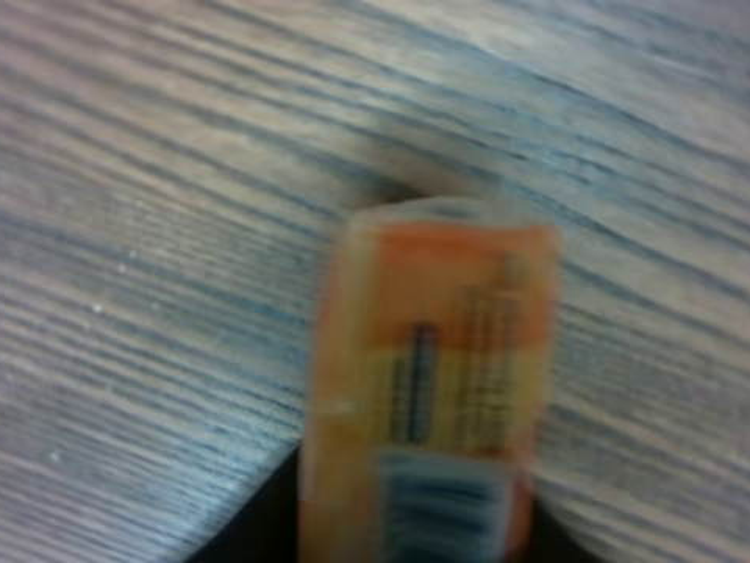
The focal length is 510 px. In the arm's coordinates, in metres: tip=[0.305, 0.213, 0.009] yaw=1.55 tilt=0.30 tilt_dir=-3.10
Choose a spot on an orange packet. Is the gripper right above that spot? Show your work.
Orange packet: pixel (438, 305)
Where the gripper would land: (401, 427)
Offset right in the image ≈ 0.005 m
Offset up in the image ≈ 0.036 m
Image right, in the arm's axes = (cos(yaw), sin(yaw)) = (cos(1.55), sin(1.55)) = (0.021, 1.000)
Image up, in the arm's axes = (-sin(yaw), cos(yaw)) = (-1.000, 0.021)
Move = offset right × image right + offset up × image up = 0.005 × (0.021, 1.000) + 0.036 × (-1.000, 0.021) = (-0.036, 0.006) m
New position = tip + move = (0.305, 0.213) + (-0.036, 0.006) = (0.269, 0.219) m
Length of the move = √((-0.036)² + 0.006²) = 0.036 m
Lined up (within 0.02 m)? 0.036 ≥ 0.02, so no
